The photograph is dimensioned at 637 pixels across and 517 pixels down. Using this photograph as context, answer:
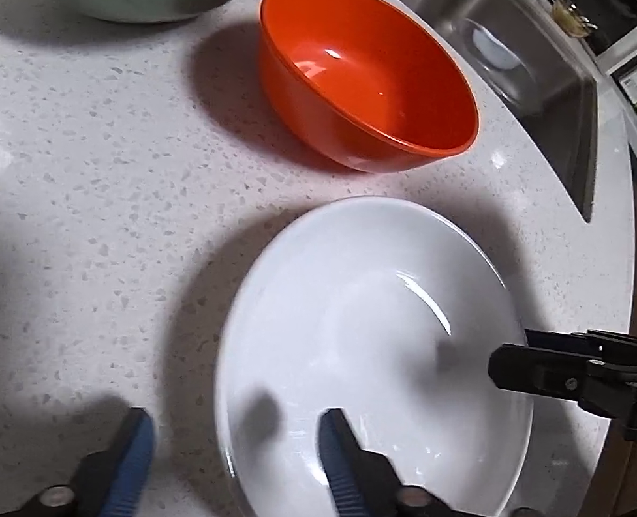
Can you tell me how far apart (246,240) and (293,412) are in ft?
0.247

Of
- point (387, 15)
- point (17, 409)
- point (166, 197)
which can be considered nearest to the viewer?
point (17, 409)

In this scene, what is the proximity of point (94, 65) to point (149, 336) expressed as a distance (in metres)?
0.157

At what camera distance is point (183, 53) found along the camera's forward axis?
0.675 feet

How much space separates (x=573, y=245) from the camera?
0.332 metres

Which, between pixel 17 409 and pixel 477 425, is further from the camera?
pixel 477 425

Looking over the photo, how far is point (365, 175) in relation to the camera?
21.8 centimetres

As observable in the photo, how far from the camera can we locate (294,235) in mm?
152

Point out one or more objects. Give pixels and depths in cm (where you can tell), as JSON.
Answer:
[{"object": "speckled white counter", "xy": [19, 238], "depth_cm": 12.9}, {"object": "steel sink", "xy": [508, 49]}, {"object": "orange bowl", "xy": [365, 74], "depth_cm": 25.3}]

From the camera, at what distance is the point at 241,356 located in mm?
139

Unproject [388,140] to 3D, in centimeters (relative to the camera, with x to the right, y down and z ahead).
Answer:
(3.1, -5.1, 16.5)

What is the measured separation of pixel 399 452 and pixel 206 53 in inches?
9.49

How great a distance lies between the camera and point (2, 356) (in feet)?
0.360

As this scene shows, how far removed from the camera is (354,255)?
17.8 cm

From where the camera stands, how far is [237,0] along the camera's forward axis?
9.94 inches

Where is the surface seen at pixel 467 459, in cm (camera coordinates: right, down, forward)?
(8.0, 9.6, 17.4)

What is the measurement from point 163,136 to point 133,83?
43 millimetres

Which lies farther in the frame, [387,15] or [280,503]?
[387,15]
